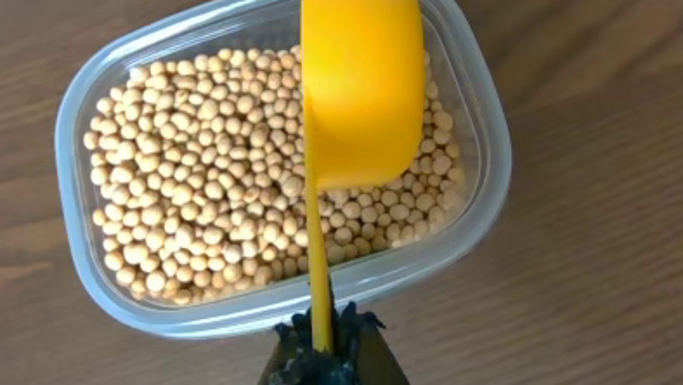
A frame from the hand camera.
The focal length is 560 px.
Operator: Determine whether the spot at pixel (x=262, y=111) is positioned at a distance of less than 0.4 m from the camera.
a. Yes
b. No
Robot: a
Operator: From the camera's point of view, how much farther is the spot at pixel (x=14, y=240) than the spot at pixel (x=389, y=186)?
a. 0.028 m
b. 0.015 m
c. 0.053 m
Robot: c
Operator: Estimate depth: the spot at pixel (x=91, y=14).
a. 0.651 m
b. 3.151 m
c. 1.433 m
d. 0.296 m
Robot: d
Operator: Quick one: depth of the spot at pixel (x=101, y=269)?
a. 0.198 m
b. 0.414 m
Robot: a
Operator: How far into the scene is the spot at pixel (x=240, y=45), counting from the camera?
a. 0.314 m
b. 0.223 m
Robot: b
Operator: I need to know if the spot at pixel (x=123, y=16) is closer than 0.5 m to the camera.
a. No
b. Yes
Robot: b
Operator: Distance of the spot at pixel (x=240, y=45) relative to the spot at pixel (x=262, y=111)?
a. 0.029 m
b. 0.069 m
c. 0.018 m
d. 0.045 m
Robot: a
